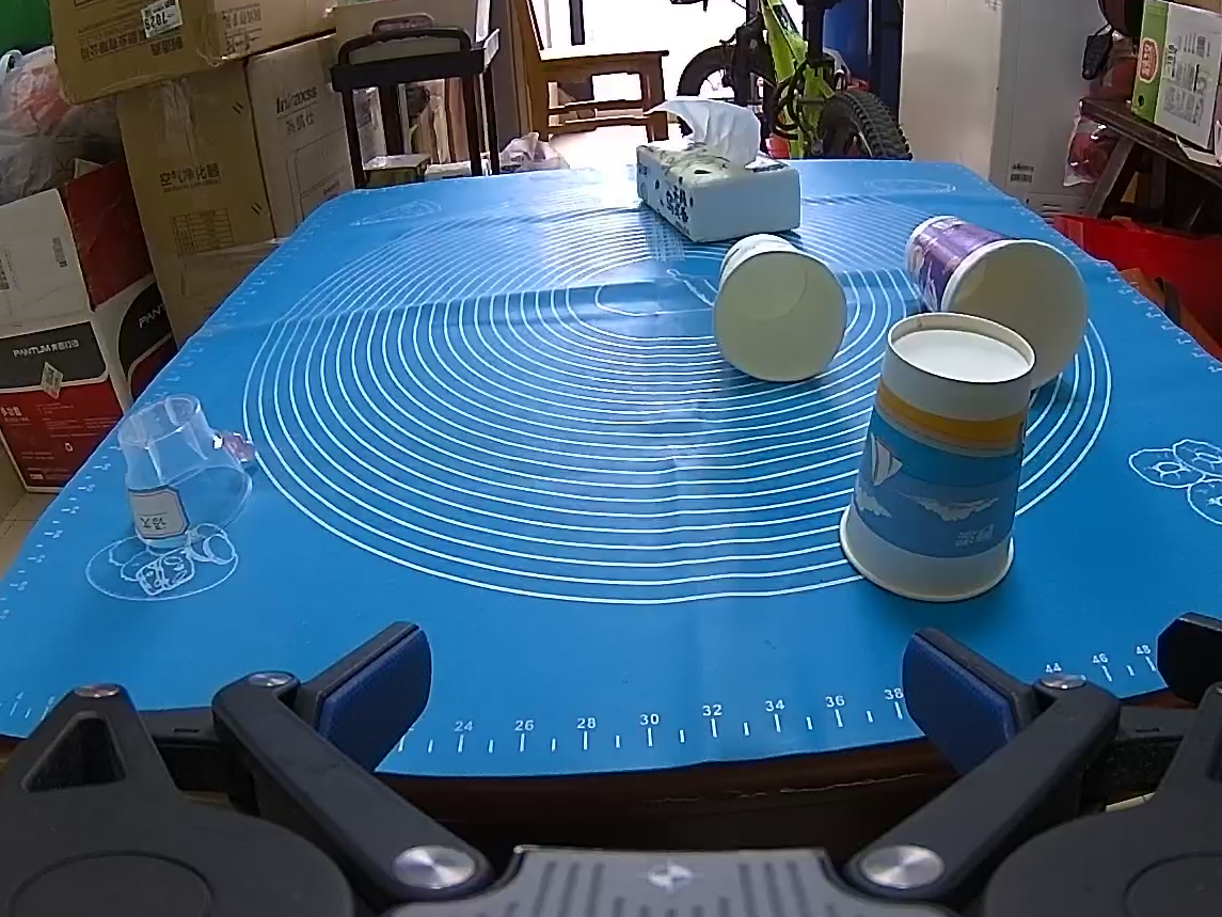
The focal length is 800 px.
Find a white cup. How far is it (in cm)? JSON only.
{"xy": [779, 313], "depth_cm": 38.0}
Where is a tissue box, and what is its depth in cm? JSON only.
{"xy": [714, 198], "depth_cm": 54.9}
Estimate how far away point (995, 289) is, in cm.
35.5
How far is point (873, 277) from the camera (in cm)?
50.8
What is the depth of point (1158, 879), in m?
0.050
